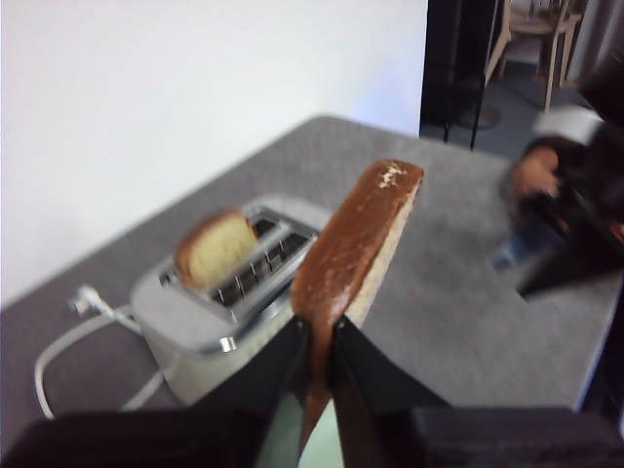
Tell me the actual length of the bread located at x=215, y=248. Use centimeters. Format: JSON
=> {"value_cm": 10.2}
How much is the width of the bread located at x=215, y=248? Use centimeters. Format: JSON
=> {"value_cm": 6.5}
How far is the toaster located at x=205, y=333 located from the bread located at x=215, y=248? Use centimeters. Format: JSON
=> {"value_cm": 10.7}
